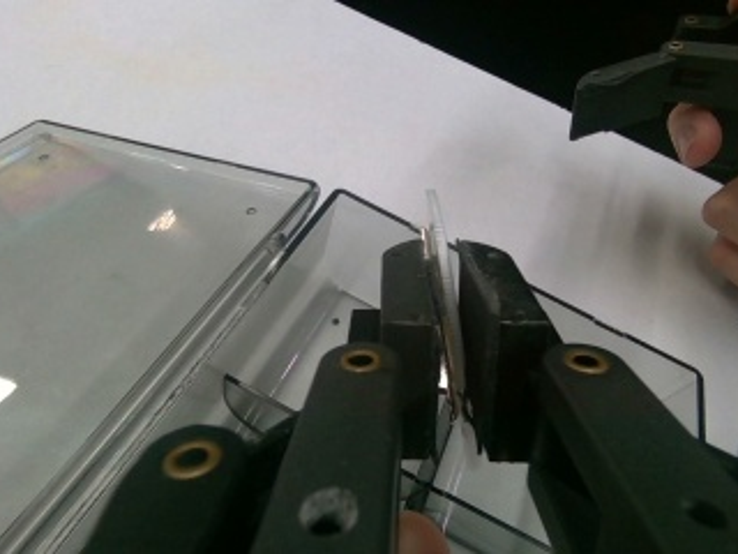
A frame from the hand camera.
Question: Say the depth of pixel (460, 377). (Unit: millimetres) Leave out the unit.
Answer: 87

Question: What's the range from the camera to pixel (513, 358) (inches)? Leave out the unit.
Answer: 3.0

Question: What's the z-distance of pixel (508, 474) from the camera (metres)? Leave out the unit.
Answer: 0.158

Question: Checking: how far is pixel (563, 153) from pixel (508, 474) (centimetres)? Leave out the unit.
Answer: 19.7

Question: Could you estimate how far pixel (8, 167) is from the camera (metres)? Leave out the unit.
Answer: 0.191

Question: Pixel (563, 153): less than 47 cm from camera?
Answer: yes

